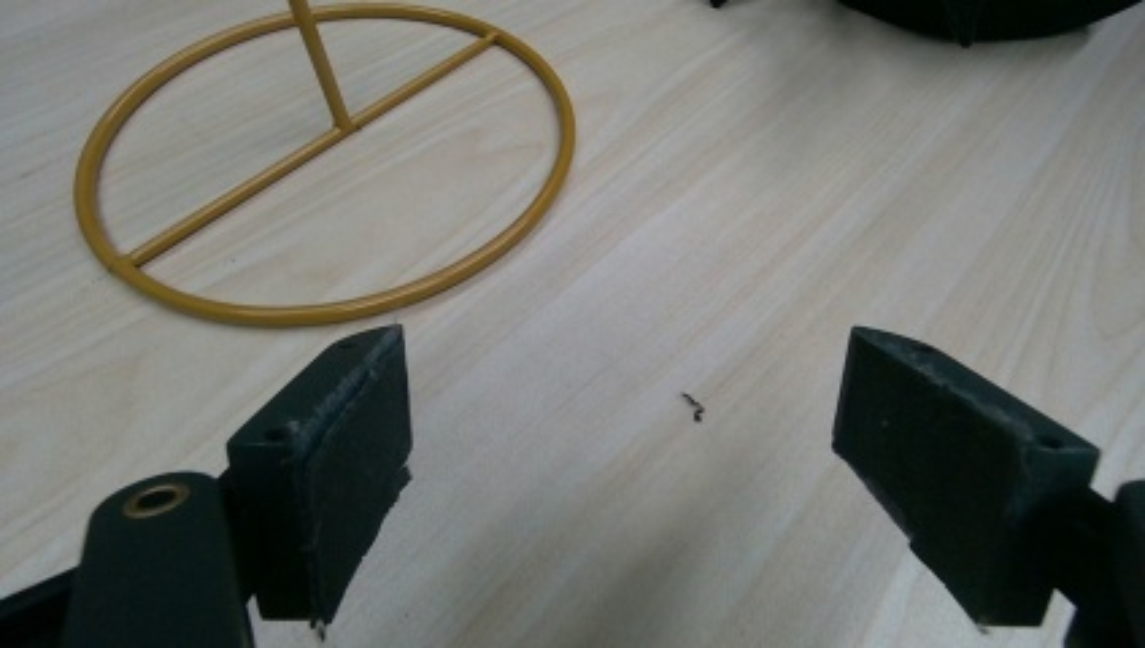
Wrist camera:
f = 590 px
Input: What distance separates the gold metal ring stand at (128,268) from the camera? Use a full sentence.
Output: The distance from the camera to the gold metal ring stand at (128,268) is 16.5 cm.
